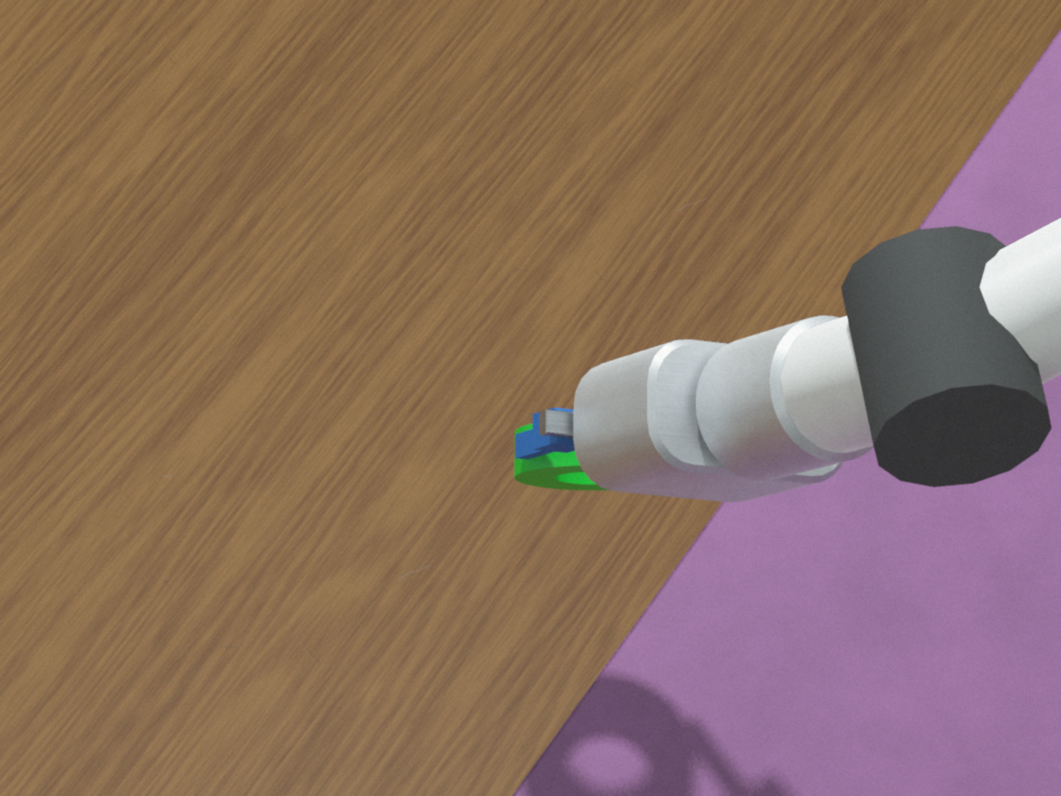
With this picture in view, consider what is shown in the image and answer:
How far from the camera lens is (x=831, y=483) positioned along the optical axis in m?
1.838

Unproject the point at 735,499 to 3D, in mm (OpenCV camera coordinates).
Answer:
(81, 40, 1655)

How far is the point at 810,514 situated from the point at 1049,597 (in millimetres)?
110

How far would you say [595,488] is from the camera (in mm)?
1733

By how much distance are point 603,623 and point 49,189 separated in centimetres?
52.9

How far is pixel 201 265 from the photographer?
115.53 inches

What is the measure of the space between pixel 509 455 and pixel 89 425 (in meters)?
0.288

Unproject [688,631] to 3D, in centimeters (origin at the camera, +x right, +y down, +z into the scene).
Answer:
(6.8, 10.0, 179.4)

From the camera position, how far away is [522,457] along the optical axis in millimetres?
1685

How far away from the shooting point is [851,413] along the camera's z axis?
4.962 ft

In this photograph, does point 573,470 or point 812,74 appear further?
point 812,74

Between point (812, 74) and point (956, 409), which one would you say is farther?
point (812, 74)

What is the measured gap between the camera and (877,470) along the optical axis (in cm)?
184.2

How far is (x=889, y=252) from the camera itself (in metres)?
1.488

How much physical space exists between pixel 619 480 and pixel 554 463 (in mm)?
64

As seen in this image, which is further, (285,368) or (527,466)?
(285,368)

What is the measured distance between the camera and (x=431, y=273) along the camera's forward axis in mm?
2932

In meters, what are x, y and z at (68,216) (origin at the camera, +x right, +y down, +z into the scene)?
(-0.327, -0.128, 2.958)

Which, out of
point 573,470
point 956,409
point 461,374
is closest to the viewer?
point 956,409

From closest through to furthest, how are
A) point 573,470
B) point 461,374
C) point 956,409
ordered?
point 956,409
point 573,470
point 461,374

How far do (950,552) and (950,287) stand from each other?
362mm

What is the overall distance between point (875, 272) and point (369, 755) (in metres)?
1.274

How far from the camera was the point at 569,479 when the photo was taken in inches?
67.70
